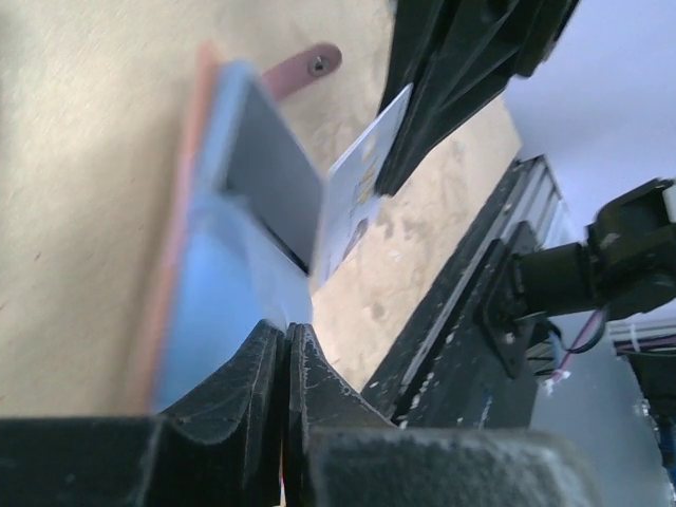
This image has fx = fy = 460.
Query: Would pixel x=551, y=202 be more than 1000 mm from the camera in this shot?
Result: nope
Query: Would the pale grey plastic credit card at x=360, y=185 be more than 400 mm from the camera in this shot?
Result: nope
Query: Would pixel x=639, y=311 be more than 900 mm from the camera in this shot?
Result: nope
